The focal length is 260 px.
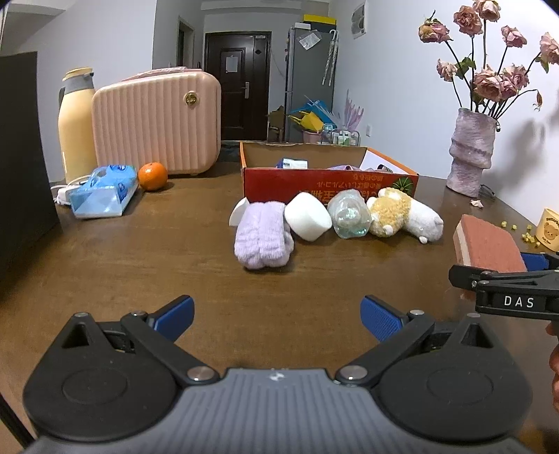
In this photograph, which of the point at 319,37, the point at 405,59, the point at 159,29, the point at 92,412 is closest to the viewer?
the point at 92,412

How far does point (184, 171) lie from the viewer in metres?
0.548

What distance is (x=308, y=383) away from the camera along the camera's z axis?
0.184 feet

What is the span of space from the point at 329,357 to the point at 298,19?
5103mm

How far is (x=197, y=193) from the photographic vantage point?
0.475m

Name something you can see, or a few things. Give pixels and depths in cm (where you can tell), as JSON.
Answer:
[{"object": "white foam cylinder", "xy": [307, 216], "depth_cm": 32.2}, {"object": "clear plastic bottle", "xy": [349, 214]}, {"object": "tissue pack", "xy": [101, 192], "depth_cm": 36.1}, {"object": "cream thermos", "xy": [75, 125], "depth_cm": 46.1}, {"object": "red cardboard box", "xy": [314, 181], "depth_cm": 41.4}, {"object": "yellow-white plush toy", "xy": [401, 216], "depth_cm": 34.7}]

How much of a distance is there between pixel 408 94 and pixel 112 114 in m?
1.454

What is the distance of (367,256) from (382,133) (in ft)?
5.218

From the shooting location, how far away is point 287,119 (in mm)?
2886

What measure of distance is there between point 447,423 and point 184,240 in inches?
13.61

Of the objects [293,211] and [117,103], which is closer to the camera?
[293,211]

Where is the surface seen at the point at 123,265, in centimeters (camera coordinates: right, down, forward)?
(-19.1, 4.0, 28.1)

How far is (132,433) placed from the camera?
0.034m

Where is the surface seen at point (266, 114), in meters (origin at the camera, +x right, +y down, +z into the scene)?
(-0.223, -2.206, 4.495)

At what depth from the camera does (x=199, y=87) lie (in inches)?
17.99

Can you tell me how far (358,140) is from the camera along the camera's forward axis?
6.628 ft

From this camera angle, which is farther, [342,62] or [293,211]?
[342,62]

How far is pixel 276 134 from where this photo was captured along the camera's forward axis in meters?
4.371
